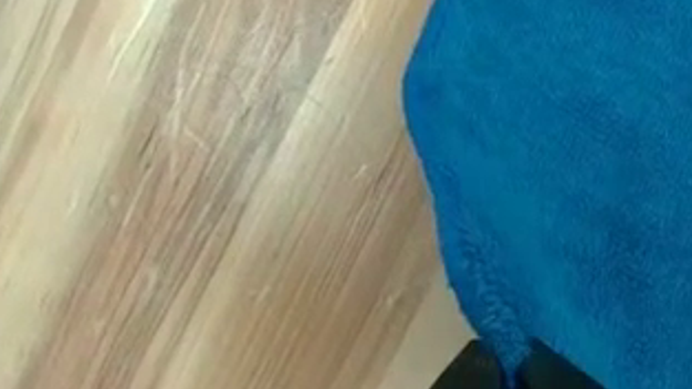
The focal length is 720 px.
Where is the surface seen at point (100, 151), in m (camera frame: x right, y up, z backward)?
(-0.056, 0.010, -0.173)

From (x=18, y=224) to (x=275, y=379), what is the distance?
6.9cm

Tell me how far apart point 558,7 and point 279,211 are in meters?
0.078

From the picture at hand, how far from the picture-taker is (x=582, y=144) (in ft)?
0.512

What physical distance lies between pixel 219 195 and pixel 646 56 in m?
0.101

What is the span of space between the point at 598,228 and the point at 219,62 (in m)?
0.094

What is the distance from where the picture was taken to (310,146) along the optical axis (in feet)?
0.555

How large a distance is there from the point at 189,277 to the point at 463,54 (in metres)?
0.081

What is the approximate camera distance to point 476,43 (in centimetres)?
16.1

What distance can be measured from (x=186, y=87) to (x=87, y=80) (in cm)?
2.3

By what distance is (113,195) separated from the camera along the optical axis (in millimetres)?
173

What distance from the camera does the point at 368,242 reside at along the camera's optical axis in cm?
16.8

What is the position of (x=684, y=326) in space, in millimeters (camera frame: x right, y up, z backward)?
(77, -30, -153)

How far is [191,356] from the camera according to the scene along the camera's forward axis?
17.1cm

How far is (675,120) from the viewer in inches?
6.01

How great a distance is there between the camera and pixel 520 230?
15.9 cm

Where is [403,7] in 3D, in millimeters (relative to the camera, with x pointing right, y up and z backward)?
(14, 43, -168)

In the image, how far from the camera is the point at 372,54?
168mm
